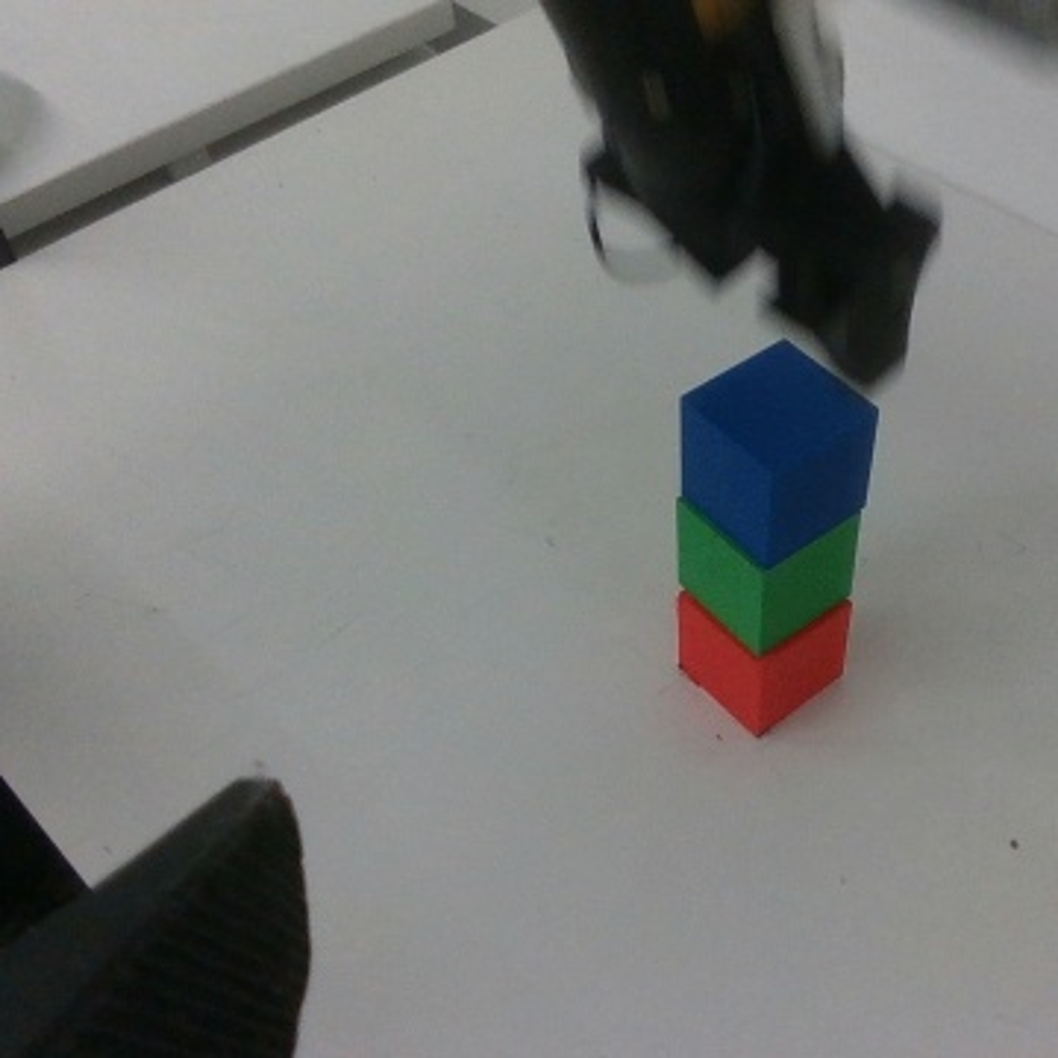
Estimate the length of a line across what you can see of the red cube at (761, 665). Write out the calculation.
Actual span ≈ 6.7 cm
Opposite edges: (680, 661), (841, 670)
Span in the image = √((841 − 680)² + (670 − 661)²) = 161 px
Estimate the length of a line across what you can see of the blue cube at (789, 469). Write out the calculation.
Actual span ≈ 6.7 cm
Opposite edges: (728, 371), (828, 530)
Span in the image = √((828 − 728)² + (530 − 371)²) = 188 px
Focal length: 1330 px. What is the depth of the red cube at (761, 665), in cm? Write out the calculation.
Depth = focal length × actual span ÷ span in the image = 1330 × 6.7 ÷ 161 = 55.3 cm
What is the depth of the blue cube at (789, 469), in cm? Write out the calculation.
Depth = focal length × actual span ÷ span in the image = 1330 × 6.7 ÷ 188 = 47.4 cm
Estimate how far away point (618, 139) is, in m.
0.356
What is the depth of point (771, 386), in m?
0.462
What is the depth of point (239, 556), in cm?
62.0
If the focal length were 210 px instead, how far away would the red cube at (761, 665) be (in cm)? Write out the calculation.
Depth = focal length × actual span ÷ span in the image = 210 × 6.7 ÷ 161 = 8.7 cm
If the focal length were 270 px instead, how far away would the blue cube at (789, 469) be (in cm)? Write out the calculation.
Depth = focal length × actual span ÷ span in the image = 270 × 6.7 ÷ 188 = 9.6 cm
